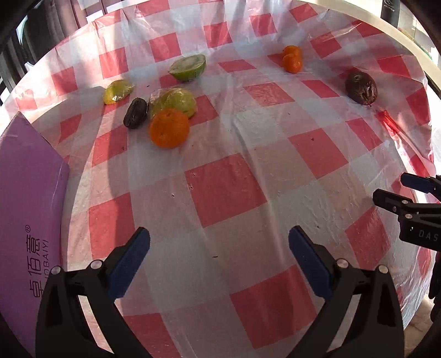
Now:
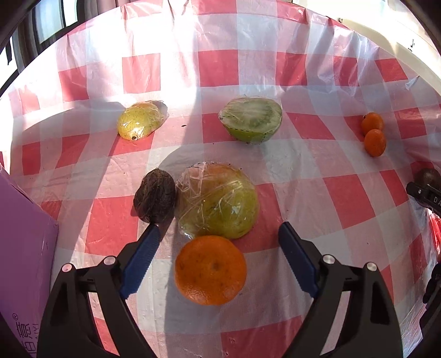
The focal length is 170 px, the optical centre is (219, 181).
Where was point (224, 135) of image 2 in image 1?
[174, 82]
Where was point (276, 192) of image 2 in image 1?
[208, 97]
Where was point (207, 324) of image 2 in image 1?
[174, 168]
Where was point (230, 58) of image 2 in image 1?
[172, 39]
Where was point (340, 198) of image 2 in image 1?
[258, 94]
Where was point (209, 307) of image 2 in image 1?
[174, 158]
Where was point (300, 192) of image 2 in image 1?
[226, 95]
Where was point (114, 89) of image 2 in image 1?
[96, 77]
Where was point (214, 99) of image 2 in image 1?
[166, 67]
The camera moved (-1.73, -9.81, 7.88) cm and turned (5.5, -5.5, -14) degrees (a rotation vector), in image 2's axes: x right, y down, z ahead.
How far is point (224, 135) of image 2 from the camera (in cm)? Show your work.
In image 1: (174, 82)
Lens distortion: too large to triangulate
Estimated depth ~ 17.9 cm
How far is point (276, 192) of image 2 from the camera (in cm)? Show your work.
In image 1: (208, 97)
Lens distortion: too large to triangulate
Estimated depth ~ 13.8 cm
